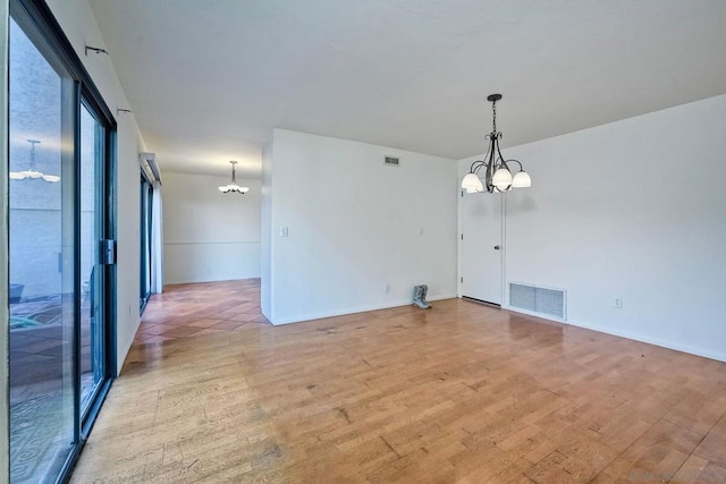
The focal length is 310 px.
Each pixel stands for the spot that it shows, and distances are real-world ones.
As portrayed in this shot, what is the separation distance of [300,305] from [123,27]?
3315 mm

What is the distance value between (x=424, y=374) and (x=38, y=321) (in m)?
2.59

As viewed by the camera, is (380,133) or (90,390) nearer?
(90,390)

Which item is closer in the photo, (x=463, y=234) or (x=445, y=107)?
(x=445, y=107)

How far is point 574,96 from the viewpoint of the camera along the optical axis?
9.98 feet

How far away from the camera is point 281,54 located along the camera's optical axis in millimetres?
2348

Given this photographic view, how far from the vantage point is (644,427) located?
2.02 m

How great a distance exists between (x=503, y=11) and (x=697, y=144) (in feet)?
9.71

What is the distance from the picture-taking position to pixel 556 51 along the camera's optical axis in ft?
7.49

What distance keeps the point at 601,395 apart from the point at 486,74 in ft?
9.10

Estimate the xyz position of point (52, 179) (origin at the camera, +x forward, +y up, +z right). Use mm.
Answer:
(1506, 307, -1527)

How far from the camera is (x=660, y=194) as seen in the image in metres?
3.43

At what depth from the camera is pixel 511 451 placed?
1.79 m

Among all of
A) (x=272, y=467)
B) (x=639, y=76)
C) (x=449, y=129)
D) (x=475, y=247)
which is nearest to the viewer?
(x=272, y=467)

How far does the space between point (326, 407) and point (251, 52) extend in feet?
8.89

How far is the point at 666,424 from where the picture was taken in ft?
6.73

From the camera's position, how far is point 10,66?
3.59ft

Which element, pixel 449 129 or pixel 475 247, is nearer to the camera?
pixel 449 129

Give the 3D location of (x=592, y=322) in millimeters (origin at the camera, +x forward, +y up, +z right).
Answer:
(3992, -1051, 2997)

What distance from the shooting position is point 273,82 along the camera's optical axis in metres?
2.78

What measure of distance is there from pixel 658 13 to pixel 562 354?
114 inches

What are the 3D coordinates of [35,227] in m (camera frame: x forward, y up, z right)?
(1.36, 0.07, -1.45)

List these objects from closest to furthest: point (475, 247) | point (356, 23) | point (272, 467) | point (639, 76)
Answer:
point (272, 467) < point (356, 23) < point (639, 76) < point (475, 247)
